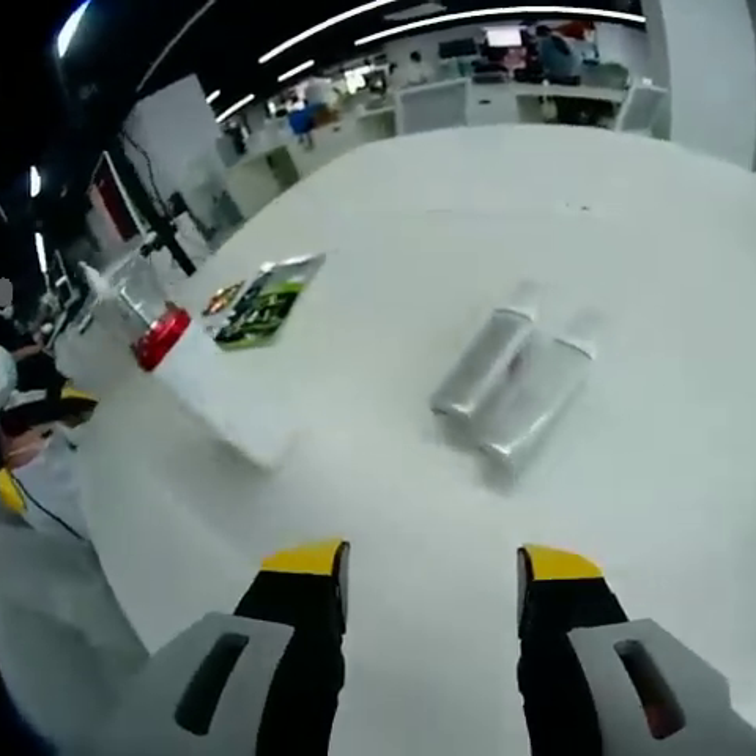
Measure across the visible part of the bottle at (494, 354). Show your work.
Actual size ≈ 2.7 cm
Edges: (473, 339), (509, 364)
Size in pixels = sqrt((509 - 473)^2 + (364 - 339)^2) = 44 px
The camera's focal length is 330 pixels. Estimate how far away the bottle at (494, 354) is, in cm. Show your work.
Distance from the camera = focal length * actual size / size in pixels = 330 * 2.7 / 44 = 20.3 cm
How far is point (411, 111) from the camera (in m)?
1.181
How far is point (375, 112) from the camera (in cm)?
178.4
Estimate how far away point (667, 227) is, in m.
0.271
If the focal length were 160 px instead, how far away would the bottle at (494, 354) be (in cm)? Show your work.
Distance from the camera = focal length * actual size / size in pixels = 160 * 2.7 / 44 = 9.8 cm
